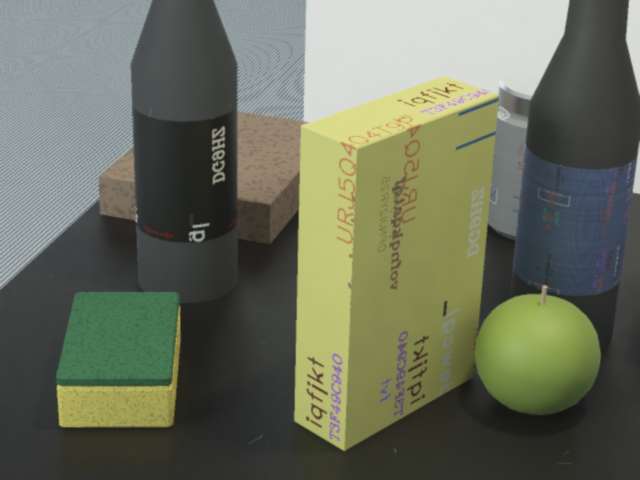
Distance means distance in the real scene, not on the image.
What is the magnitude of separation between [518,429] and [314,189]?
17.2 centimetres

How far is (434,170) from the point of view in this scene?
0.665 meters

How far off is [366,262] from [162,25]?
19.7 cm

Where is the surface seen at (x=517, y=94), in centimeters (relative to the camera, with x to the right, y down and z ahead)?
(12.2, -9.0, 86.3)

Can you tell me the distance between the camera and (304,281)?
672mm

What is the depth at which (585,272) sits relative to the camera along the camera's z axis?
752mm

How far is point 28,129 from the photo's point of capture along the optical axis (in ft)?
10.424

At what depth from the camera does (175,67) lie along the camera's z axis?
757 millimetres

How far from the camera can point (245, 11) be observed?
4.005 metres

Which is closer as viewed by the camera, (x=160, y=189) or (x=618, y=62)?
(x=618, y=62)

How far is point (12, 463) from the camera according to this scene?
0.675 m

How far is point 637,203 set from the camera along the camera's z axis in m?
0.961

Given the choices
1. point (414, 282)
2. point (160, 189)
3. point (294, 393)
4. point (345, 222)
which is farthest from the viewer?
point (160, 189)

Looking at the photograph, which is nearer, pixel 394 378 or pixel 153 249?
pixel 394 378

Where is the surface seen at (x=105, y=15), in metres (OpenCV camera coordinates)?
(-0.606, -0.635, 3.938)

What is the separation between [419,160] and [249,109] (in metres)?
2.693

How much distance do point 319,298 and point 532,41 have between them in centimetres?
71.5
